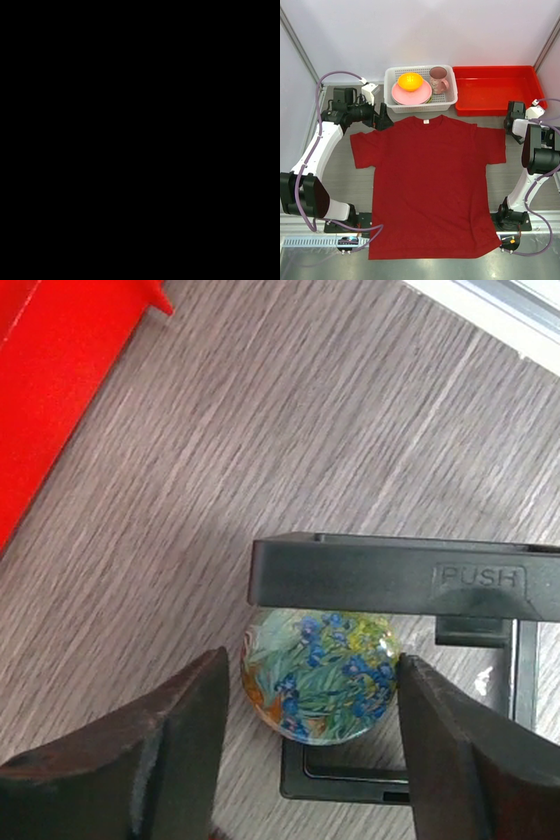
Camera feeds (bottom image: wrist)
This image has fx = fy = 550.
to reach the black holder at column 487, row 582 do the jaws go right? Yes.
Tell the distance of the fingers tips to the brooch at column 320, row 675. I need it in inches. About 0.7 inches.
